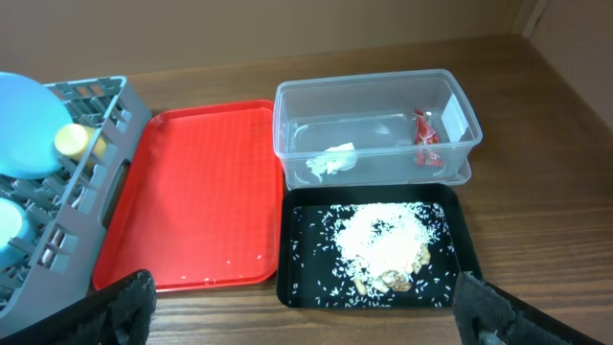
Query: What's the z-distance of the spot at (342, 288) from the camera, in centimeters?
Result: 43.0 centimeters.
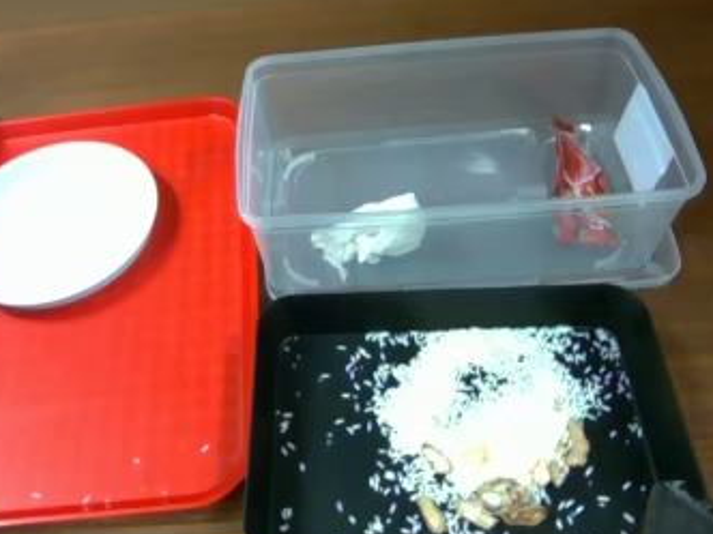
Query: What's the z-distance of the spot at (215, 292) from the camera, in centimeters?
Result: 54.6 centimeters.
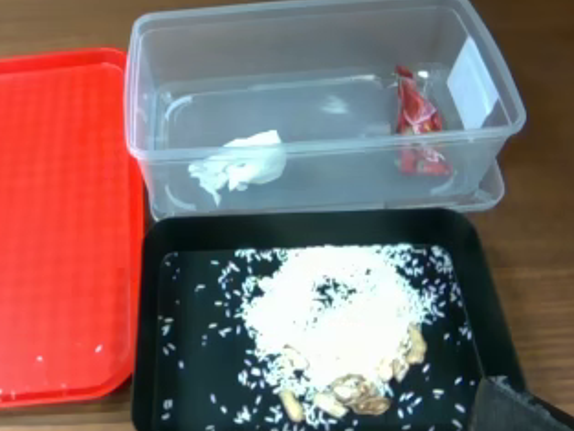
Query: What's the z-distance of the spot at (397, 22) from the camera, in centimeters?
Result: 58.5 centimeters.
